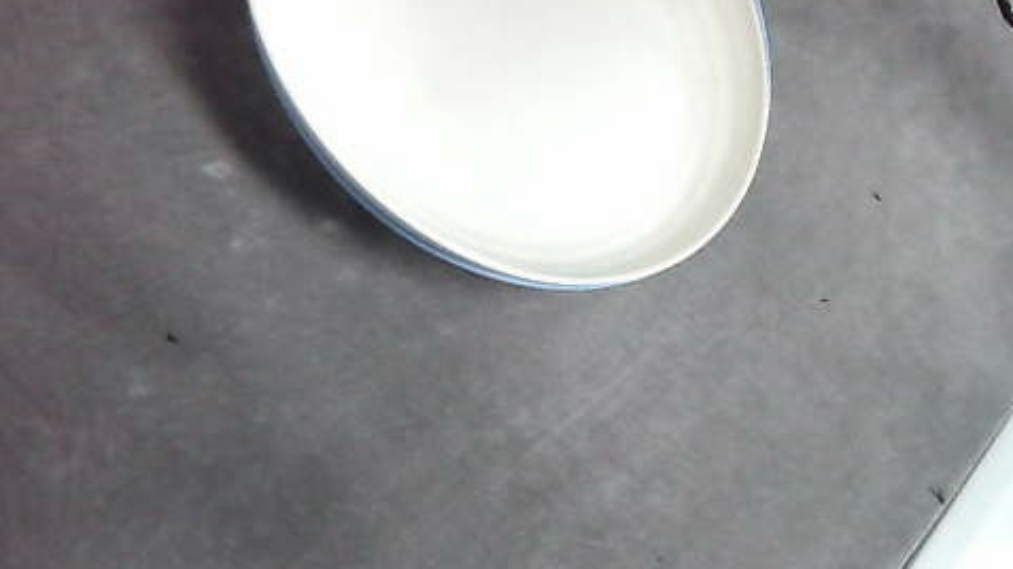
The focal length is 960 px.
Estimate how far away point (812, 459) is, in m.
0.430
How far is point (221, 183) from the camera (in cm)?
35.2
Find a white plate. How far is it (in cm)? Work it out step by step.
Location: (527, 69)
Endpoints: (277, 80), (767, 80)
Apparent size = 767 − 277 = 490 px
Actual size ≈ 20.9 cm
Depth = focal length × actual size / apparent size = 960 × 20.9 / 490 = 40.9 cm
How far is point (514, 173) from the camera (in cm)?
39.4
